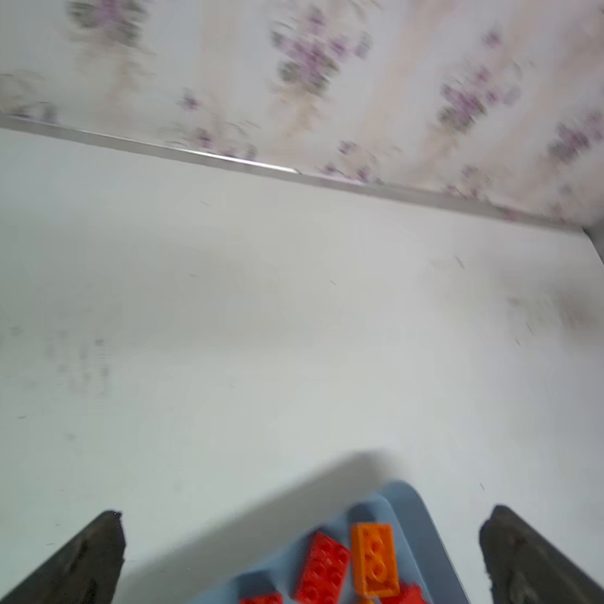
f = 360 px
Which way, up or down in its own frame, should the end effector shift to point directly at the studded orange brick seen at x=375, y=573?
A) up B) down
B
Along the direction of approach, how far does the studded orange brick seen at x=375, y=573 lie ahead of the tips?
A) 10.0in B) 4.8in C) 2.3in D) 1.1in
B
